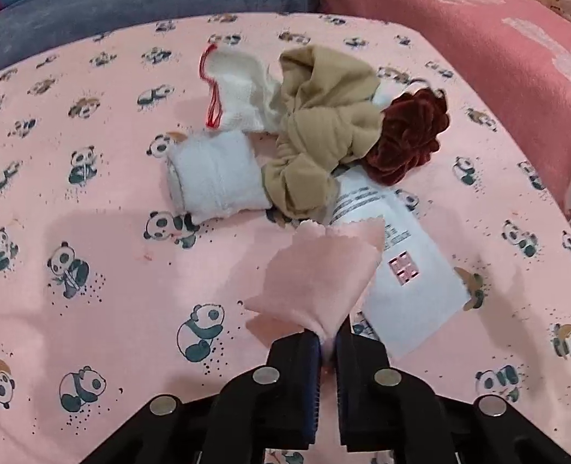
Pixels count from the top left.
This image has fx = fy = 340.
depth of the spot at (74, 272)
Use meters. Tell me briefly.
From the lens, the spot at (74, 272) is about 0.173 m away.
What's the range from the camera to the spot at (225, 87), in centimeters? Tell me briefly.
The camera is separated from the spot at (225, 87) by 17.8 cm.
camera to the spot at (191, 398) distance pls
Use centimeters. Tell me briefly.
From the viewpoint of this photo, the spot at (191, 398) is 14.7 cm away.
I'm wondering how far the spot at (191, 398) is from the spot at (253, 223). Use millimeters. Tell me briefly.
Taking depth into account, the spot at (253, 223) and the spot at (191, 398) are 105 mm apart.
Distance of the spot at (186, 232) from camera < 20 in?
yes
